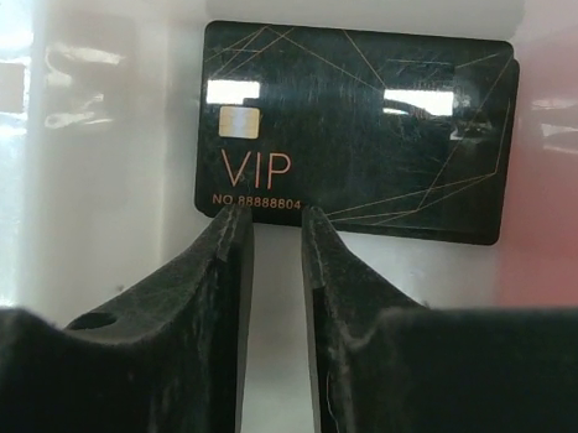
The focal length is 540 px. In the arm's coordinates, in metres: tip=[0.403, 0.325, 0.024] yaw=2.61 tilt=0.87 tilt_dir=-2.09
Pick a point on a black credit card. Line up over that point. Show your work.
Black credit card: pixel (359, 119)
Where the gripper would land: (277, 217)
Offset right in the image ≈ 0.022 m
Offset up in the image ≈ 0.027 m
Image right, in the arm's axes = (cos(yaw), sin(yaw)) = (cos(2.61), sin(2.61)) = (-0.862, 0.507)
Image up, in the arm's axes = (-sin(yaw), cos(yaw)) = (-0.507, -0.862)
Move = offset right × image right + offset up × image up = 0.022 × (-0.862, 0.507) + 0.027 × (-0.507, -0.862) = (-0.033, -0.012) m
New position = tip + move = (0.403, 0.325) + (-0.033, -0.012) = (0.370, 0.313) m
Distance to move = √((-0.033)² + (-0.012)²) = 0.035 m
Lined up already (within 0.02 m)? 0.035 ≥ 0.02, so no
